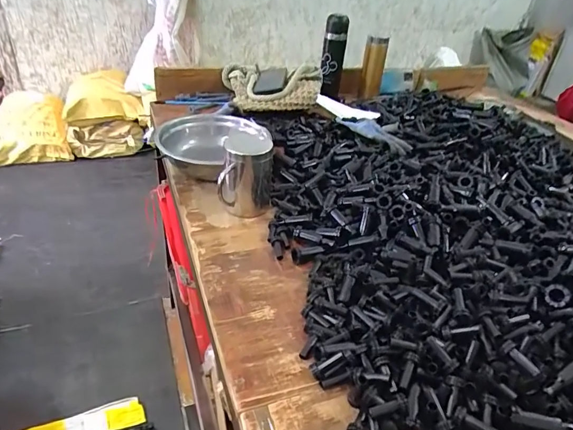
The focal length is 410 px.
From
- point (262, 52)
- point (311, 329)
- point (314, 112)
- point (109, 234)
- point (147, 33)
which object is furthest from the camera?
point (262, 52)

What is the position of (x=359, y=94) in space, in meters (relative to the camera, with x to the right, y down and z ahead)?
(0.217, -0.358, 1.211)

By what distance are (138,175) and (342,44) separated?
1383mm

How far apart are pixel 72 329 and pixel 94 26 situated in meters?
1.92

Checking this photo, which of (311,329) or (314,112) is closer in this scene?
(311,329)

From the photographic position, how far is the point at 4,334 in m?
1.26

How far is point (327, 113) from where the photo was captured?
40.60 inches

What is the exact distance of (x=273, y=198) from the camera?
72.1 cm

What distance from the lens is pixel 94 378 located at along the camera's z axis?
49.74 inches

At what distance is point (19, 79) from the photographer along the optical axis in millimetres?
2278

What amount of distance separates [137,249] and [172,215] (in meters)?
0.57

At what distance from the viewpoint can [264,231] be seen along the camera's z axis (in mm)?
644

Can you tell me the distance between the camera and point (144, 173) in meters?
2.11

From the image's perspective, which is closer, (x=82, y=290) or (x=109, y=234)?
(x=82, y=290)

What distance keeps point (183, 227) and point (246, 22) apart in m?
2.03

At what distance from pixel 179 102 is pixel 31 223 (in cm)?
107.1

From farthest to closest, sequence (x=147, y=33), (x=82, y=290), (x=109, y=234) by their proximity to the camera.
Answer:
1. (x=147, y=33)
2. (x=109, y=234)
3. (x=82, y=290)

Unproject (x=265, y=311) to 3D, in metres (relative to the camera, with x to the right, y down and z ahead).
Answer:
(-0.027, 0.122, 0.520)

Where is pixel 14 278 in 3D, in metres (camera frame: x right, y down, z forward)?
(-0.977, 0.229, 1.468)

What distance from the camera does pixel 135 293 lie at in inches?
58.55

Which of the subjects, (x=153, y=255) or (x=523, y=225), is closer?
(x=523, y=225)

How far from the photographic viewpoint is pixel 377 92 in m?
1.22

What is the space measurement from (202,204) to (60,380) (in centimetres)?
90.4
